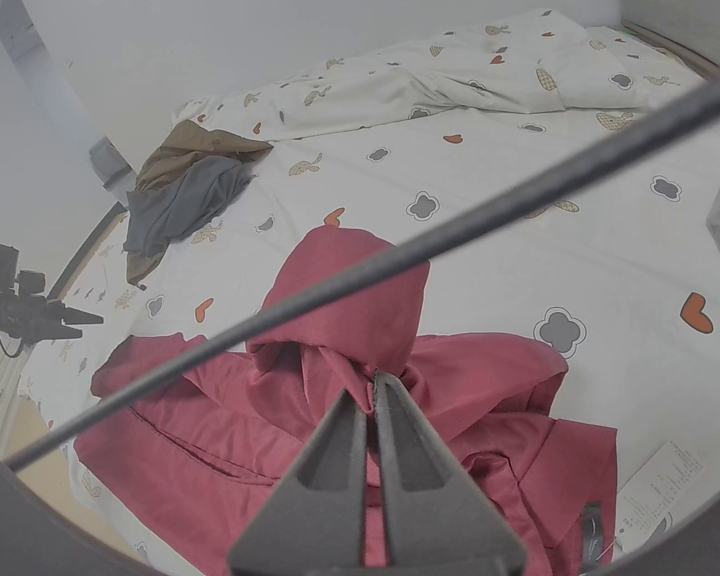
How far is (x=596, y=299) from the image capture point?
0.738ft

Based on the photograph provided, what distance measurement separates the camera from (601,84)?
0.305 metres

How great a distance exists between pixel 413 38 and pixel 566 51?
0.613 m

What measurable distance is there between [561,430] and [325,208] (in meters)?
0.421

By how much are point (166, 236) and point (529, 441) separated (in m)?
0.721

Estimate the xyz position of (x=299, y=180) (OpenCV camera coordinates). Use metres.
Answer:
(-0.126, -0.215, 0.546)

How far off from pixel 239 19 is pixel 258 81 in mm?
285

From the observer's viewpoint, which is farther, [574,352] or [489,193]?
[489,193]

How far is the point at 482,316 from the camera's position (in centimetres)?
26.7

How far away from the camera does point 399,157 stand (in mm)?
465

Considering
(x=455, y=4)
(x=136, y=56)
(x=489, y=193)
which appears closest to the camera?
(x=489, y=193)

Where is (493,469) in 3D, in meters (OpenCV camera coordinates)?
(0.090, 0.130, 0.175)

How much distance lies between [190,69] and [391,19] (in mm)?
995

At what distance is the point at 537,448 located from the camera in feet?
0.570

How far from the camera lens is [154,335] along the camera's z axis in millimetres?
439

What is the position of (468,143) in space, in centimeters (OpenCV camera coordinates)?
(18.3, -23.7, 41.6)

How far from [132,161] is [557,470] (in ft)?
8.147

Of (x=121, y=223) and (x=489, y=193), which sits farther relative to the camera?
(x=121, y=223)

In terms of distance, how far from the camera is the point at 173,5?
29.11 inches

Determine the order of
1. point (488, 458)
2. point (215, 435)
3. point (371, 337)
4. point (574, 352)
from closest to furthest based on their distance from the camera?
point (371, 337) → point (488, 458) → point (574, 352) → point (215, 435)

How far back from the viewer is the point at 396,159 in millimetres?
465

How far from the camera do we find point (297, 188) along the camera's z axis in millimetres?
530
